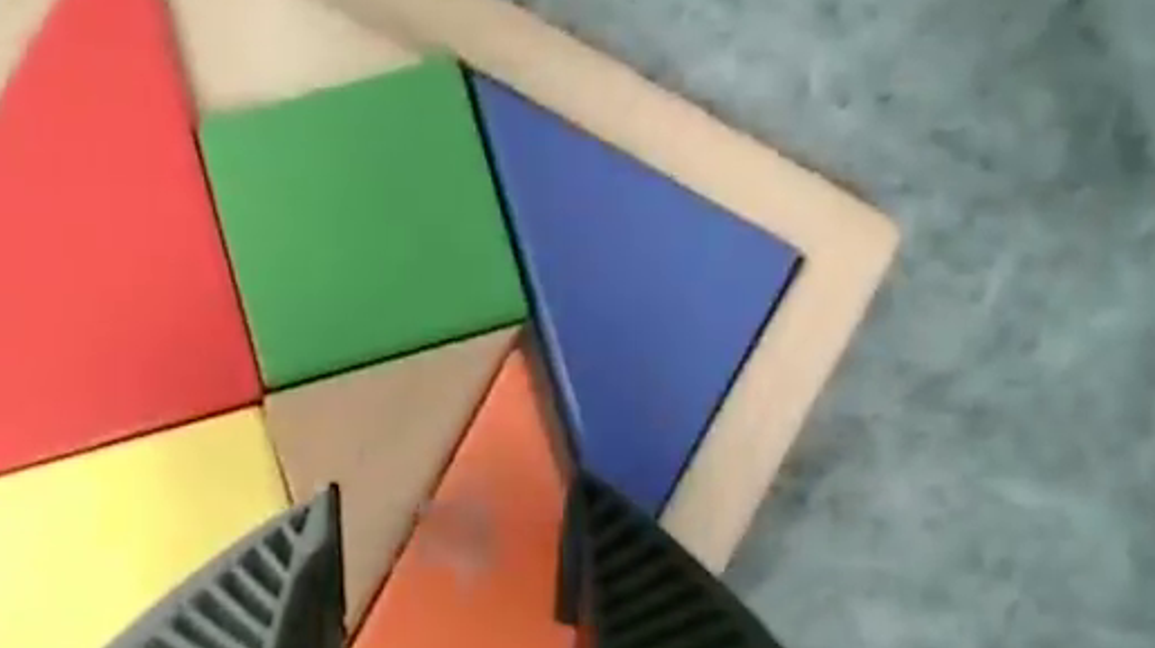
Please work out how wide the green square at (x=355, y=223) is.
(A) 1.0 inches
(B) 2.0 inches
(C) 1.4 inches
C

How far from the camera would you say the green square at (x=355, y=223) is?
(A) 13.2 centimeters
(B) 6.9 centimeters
A

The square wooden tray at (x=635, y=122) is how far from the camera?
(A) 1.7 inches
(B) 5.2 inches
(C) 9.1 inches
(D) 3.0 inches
B

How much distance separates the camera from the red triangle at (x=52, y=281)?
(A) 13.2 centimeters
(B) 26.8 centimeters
A

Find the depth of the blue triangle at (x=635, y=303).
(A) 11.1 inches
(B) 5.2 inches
B

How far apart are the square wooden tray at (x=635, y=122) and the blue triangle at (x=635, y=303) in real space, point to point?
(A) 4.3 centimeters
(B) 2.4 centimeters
B

